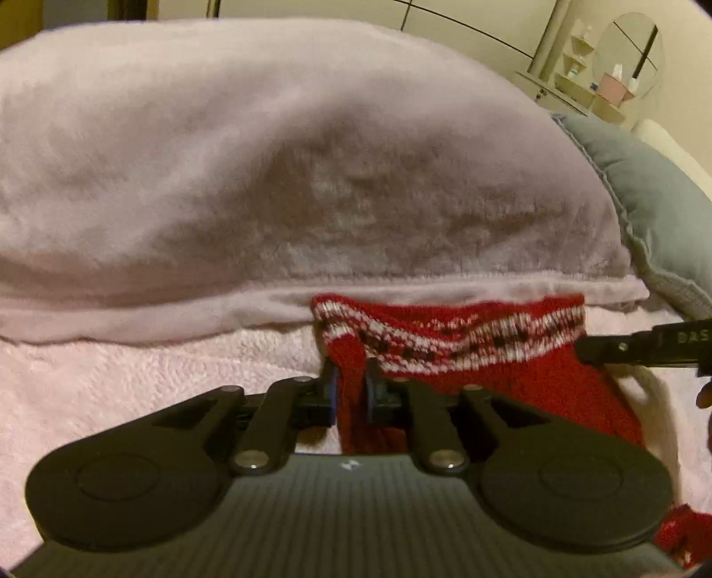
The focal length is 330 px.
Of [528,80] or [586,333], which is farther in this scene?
[528,80]

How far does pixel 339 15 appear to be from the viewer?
1067mm

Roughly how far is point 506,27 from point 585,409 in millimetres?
1801

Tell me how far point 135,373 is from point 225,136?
0.313 feet

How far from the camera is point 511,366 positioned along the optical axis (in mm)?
150

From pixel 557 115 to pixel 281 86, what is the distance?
546 mm

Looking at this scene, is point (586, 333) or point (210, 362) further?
point (586, 333)

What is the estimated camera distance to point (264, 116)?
0.348 feet

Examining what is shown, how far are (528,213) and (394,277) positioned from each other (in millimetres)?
90

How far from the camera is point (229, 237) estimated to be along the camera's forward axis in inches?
4.74

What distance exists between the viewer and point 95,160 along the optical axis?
87 millimetres

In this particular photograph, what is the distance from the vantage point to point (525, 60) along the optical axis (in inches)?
49.98

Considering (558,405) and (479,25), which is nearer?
(558,405)

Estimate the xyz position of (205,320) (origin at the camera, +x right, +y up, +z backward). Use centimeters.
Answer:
(-6.1, -1.3, -12.6)

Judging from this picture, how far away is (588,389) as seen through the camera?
15.4cm

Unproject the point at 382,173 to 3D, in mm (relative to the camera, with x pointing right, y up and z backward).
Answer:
(12, 48, -132)

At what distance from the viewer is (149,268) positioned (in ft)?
0.360
